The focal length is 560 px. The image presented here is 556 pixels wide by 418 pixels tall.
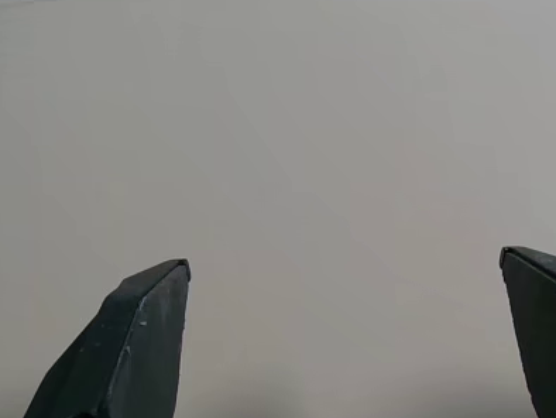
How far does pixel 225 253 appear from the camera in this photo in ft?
0.76

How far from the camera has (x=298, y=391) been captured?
18.5 centimetres

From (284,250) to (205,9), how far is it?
22.8 centimetres

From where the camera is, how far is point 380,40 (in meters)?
0.35

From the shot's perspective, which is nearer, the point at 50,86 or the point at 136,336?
the point at 136,336

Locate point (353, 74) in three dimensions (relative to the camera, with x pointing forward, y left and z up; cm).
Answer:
(32.1, -4.4, 7.6)

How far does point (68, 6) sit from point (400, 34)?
23.4 cm

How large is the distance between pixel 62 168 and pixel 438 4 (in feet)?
0.85

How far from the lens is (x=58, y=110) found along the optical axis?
316 millimetres

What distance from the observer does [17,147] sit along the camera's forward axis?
29.5 centimetres

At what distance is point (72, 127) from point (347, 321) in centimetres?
18.8

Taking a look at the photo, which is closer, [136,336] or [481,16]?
[136,336]

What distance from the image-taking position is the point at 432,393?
180 mm

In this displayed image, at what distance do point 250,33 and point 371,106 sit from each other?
0.360ft

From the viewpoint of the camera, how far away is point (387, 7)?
37.7 centimetres

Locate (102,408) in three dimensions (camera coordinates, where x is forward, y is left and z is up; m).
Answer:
(0.076, 0.024, -0.028)

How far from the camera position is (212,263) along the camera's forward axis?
228 millimetres

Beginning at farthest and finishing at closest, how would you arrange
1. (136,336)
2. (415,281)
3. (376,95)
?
(376,95) > (415,281) > (136,336)

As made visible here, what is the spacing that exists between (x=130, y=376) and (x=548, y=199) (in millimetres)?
211

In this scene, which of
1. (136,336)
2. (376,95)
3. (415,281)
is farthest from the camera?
(376,95)

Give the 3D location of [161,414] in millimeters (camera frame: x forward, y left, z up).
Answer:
(97, 21, -37)

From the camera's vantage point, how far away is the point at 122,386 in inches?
3.29

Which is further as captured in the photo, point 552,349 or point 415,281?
point 415,281
